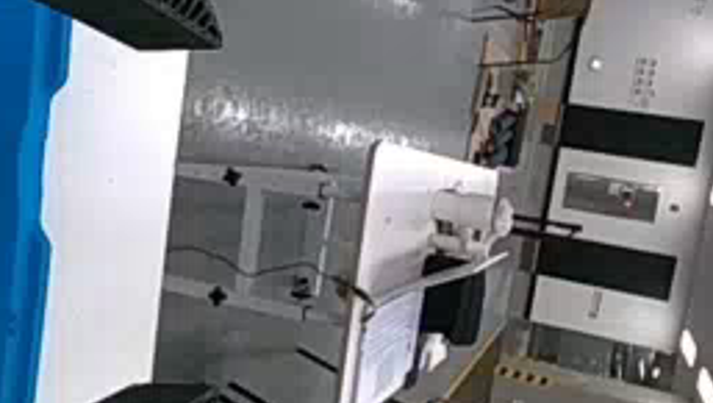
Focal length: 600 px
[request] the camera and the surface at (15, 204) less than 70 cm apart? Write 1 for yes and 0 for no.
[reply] 1
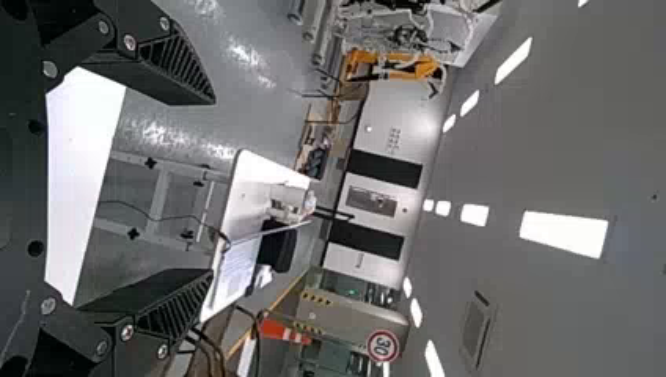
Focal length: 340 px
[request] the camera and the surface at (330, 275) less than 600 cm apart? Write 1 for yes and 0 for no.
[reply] 0
